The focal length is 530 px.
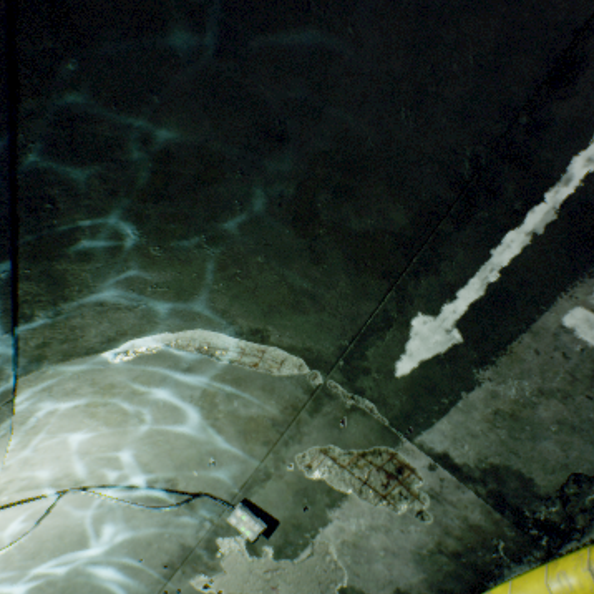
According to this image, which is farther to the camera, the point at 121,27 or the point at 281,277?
the point at 281,277

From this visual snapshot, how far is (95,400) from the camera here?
480 centimetres

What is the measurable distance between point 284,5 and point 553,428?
331 centimetres

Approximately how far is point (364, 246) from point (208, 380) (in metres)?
2.16

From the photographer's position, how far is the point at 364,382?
15.0 ft

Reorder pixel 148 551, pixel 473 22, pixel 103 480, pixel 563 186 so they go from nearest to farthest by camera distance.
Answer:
1. pixel 473 22
2. pixel 563 186
3. pixel 103 480
4. pixel 148 551

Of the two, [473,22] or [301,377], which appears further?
[301,377]

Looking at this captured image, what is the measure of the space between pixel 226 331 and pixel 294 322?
57 cm

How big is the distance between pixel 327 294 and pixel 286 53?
6.10 ft

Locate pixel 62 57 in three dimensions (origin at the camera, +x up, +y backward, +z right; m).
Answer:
(0.99, -2.31, -0.95)

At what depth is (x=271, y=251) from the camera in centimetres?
376

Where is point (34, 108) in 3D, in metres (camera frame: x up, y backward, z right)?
(0.81, -2.42, -1.10)

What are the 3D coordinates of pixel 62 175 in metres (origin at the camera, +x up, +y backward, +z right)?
(0.61, -2.79, -1.14)

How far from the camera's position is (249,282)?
4.01m

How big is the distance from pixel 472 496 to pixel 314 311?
88.1 inches

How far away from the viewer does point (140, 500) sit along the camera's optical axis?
6087mm

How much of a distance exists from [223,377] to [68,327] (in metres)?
1.53

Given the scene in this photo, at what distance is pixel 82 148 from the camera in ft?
8.92

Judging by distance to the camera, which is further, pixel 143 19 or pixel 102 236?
pixel 102 236

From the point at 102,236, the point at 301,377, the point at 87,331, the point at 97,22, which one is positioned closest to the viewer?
the point at 97,22

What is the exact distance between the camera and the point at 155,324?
422cm

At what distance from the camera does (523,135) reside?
279cm

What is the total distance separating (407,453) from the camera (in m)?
4.79
